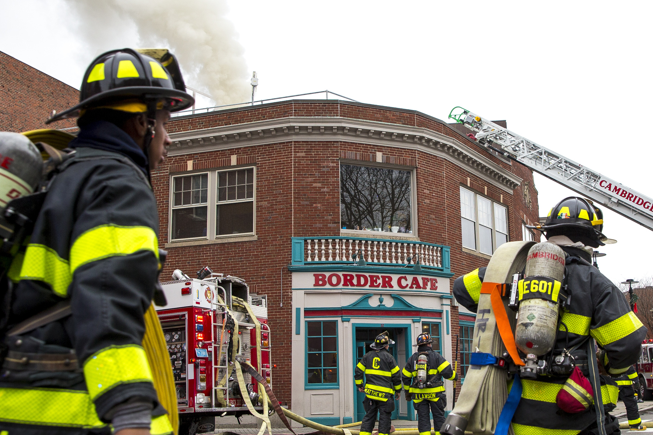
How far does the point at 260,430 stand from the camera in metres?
11.9

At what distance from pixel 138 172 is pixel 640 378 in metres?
26.5

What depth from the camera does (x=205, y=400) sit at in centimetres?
1259

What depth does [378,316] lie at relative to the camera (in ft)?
58.9

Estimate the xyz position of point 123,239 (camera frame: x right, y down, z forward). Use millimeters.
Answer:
(-523, 58, 1984)

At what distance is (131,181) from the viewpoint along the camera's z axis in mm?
2095

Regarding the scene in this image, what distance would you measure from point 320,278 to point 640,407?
1186 centimetres

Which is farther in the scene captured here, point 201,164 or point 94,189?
point 201,164

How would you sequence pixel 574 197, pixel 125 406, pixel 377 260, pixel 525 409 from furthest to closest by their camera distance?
1. pixel 377 260
2. pixel 574 197
3. pixel 525 409
4. pixel 125 406

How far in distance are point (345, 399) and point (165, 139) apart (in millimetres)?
15472

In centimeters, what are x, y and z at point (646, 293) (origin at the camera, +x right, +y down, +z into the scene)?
(3191, 757, 7119)

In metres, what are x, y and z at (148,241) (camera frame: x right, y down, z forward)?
(-0.47, 0.07, 2.02)

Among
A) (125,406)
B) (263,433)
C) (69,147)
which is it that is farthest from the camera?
(263,433)

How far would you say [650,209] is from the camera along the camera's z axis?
745 inches

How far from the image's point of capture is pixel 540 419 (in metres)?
3.24

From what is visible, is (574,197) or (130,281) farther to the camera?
(574,197)

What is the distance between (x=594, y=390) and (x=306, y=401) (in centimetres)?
1447

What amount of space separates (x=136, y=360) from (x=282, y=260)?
1626cm

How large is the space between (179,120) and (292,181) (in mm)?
3814

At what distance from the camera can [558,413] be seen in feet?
10.6

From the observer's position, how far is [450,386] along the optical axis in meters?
18.7

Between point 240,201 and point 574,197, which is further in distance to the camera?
point 240,201

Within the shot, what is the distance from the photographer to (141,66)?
7.84 ft
